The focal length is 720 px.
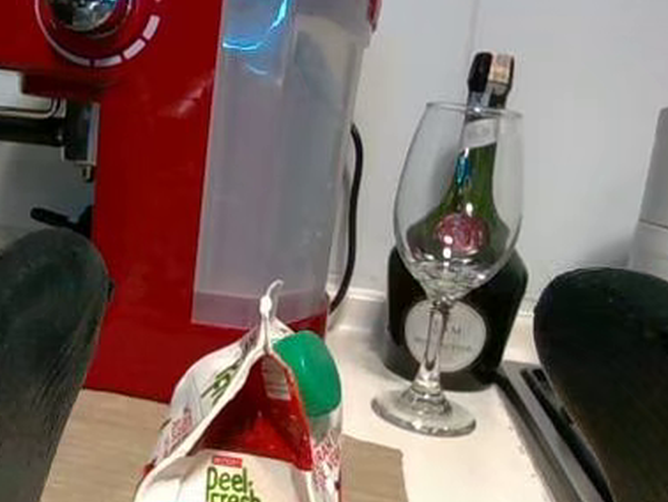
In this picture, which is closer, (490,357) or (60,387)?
(60,387)

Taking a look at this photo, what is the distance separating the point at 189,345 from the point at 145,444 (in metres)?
0.069

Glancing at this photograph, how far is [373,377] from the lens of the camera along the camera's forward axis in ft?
1.666

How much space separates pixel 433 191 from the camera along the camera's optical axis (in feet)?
1.398

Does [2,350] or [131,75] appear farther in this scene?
[131,75]

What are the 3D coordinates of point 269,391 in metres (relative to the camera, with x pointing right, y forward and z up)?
(-0.021, 0.223, -0.044)

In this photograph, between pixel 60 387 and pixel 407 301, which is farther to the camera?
pixel 407 301

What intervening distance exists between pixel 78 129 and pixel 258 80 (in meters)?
0.141

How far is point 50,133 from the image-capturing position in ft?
1.490

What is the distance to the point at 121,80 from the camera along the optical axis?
38.7cm

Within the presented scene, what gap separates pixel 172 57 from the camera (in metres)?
0.383

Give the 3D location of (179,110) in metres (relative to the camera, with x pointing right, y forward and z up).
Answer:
(-0.086, 0.387, 0.078)

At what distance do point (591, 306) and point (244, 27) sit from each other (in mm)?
328

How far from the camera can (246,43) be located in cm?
38.6

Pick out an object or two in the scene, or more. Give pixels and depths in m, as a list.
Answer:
- dark bottle (463, 294): 0.444 m

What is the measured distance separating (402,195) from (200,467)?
0.840 ft

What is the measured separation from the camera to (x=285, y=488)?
0.220m

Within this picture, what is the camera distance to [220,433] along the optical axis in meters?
0.226
